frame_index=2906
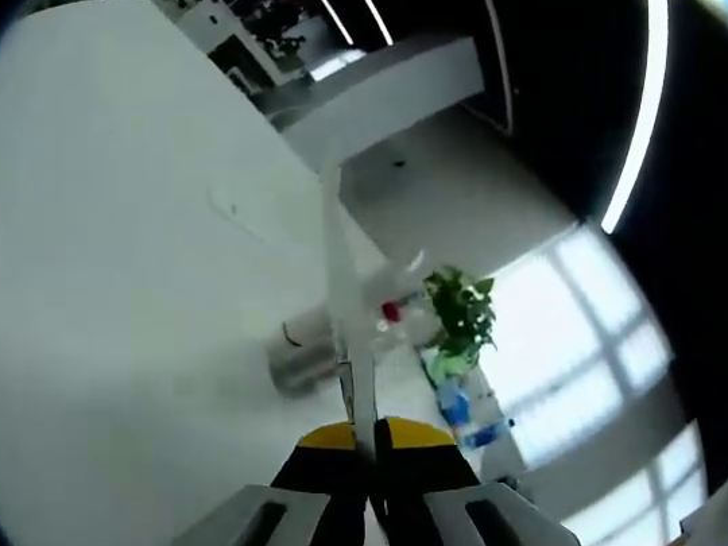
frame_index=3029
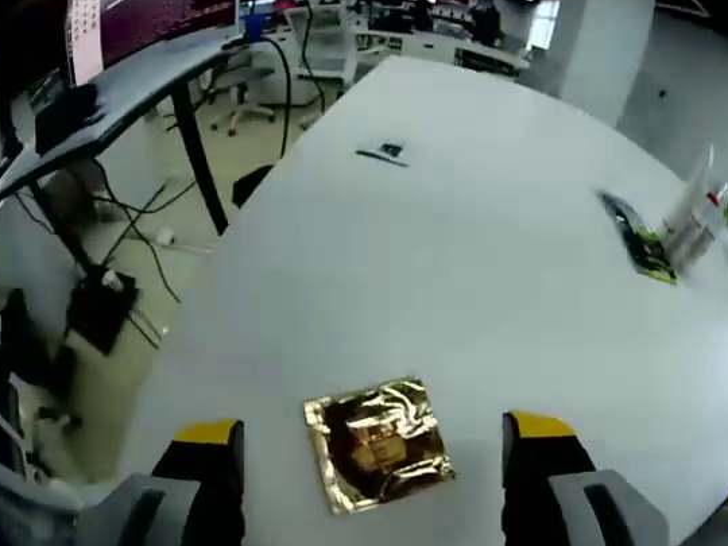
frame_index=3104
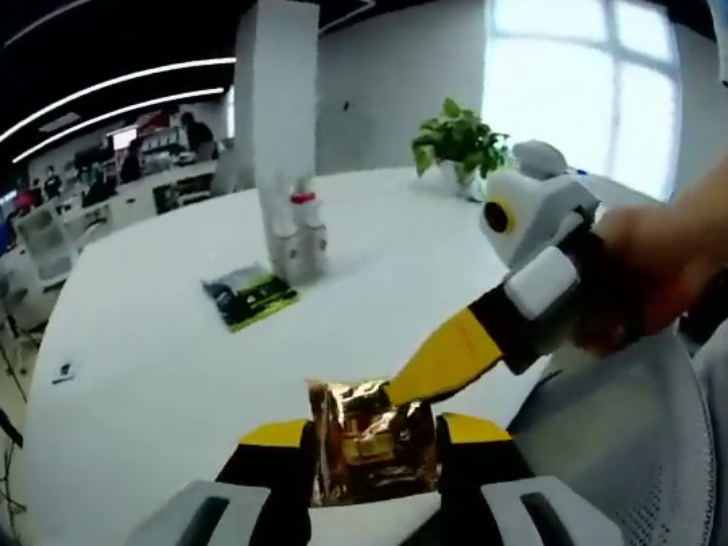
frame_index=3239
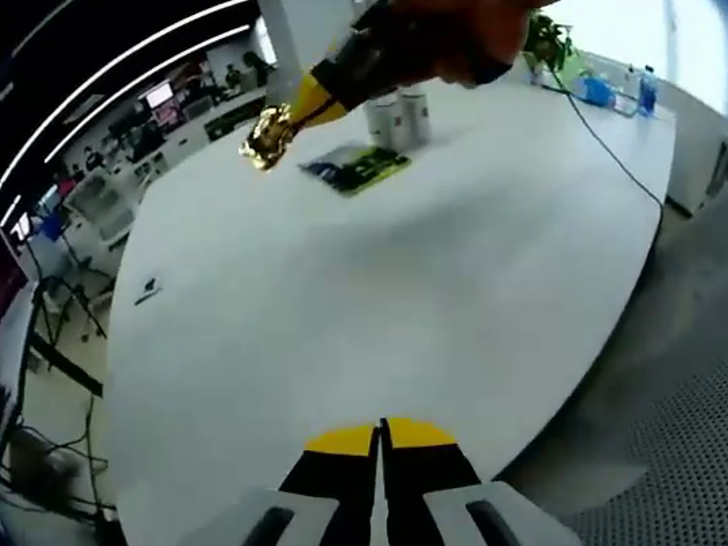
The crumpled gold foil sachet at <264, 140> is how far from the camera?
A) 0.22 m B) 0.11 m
A
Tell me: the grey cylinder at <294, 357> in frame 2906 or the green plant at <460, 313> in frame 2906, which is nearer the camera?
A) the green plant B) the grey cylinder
B
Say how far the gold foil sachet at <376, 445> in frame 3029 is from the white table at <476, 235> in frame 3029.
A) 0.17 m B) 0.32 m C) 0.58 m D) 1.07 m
A
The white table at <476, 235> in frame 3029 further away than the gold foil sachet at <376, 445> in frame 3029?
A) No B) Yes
B
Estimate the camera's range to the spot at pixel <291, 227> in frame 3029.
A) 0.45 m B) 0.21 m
B
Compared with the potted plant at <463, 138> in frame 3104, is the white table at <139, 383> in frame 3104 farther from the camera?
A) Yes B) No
B
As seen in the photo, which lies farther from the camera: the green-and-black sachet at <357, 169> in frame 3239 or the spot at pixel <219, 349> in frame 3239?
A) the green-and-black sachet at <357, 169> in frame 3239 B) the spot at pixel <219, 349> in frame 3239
A
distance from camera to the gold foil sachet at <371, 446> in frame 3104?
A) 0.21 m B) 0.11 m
B
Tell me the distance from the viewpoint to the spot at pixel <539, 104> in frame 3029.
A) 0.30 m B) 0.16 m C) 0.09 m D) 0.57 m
D
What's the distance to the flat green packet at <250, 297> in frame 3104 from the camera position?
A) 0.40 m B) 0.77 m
A
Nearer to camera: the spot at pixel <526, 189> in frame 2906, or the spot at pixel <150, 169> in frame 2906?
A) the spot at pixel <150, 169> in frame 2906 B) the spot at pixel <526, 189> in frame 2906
A
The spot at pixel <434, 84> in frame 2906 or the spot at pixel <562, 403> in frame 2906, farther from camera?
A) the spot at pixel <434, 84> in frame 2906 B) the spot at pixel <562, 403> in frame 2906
A
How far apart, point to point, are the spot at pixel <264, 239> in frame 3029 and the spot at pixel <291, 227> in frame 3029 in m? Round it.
0.02 m
